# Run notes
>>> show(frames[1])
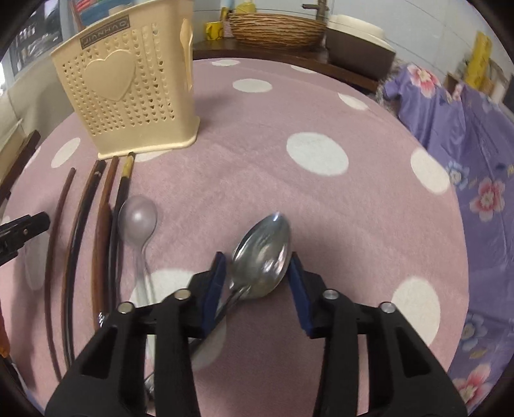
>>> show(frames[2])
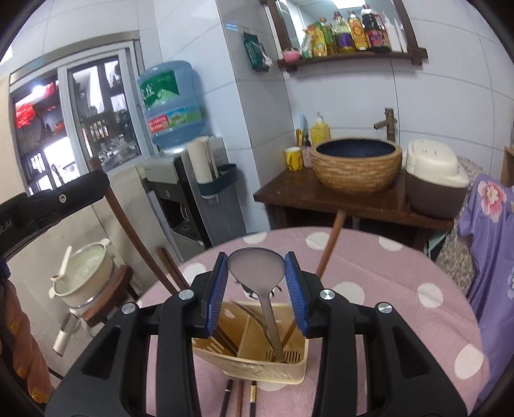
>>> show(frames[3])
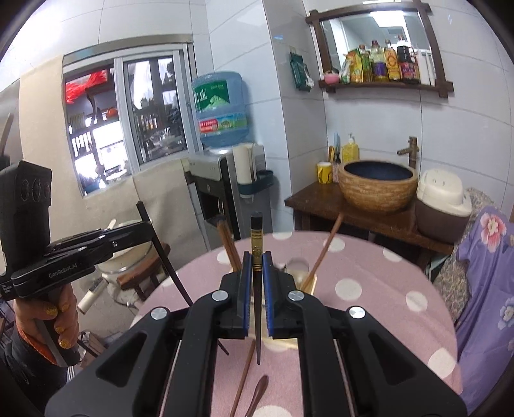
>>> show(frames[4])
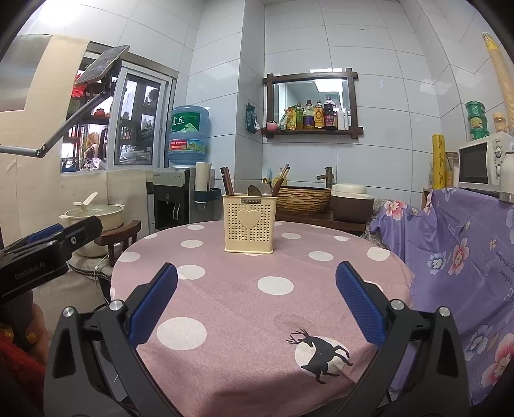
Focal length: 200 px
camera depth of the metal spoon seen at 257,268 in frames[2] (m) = 0.115
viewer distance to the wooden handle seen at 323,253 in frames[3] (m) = 0.275
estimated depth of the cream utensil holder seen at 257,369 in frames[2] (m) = 0.160
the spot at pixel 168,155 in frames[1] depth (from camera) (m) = 0.183
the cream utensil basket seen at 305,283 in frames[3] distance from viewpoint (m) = 0.289
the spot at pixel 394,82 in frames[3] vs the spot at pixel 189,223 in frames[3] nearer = spot at pixel 394,82 in frames[3]
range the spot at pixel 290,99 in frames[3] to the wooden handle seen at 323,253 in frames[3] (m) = 0.809
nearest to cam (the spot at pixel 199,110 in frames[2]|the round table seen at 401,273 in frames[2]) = round table seen at 401,273 in frames[2]
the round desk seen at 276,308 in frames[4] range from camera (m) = 0.285
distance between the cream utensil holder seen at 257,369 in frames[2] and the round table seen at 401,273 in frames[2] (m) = 0.353
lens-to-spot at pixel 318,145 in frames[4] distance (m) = 1.356
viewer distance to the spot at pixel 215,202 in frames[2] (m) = 0.834
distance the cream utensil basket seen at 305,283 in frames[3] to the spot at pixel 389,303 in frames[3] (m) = 0.249
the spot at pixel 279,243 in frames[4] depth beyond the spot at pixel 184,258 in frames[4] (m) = 0.155
